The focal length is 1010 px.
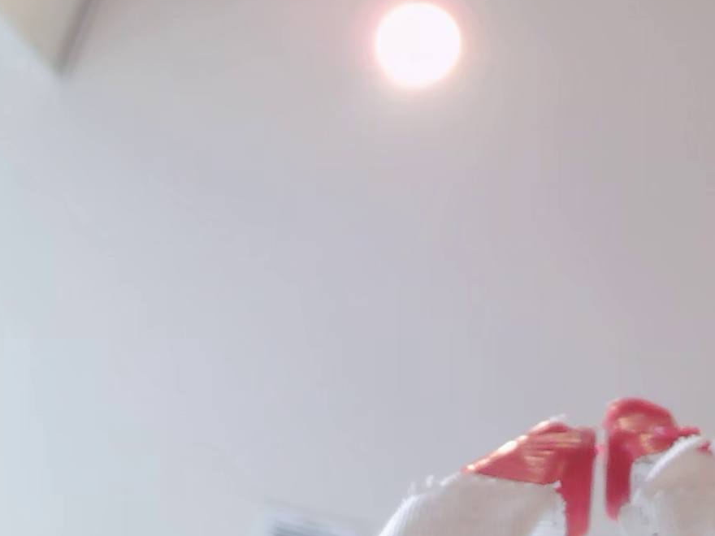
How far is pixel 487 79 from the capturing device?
106.8 cm

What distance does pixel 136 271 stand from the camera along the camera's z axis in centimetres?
106.8

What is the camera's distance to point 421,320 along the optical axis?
3.412 feet

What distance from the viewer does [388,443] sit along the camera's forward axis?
3.366ft

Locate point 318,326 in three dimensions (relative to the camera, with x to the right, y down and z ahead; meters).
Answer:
(-0.041, 0.061, 1.047)

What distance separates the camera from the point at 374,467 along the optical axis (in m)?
1.02

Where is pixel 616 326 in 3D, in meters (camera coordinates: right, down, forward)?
(0.269, 0.062, 1.026)

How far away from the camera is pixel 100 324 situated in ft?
3.49

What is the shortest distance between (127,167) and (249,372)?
0.27 metres

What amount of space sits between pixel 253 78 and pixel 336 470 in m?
0.43

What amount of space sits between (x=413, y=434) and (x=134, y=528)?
0.33m

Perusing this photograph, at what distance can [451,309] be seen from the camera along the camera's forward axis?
104.0 centimetres

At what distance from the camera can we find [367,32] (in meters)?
1.08

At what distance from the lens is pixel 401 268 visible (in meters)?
1.05

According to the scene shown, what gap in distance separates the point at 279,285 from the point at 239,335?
0.07 metres

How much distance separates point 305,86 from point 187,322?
0.29m

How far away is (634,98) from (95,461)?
0.72 m

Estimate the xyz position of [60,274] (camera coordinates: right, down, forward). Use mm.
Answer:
(-338, 10, 1075)
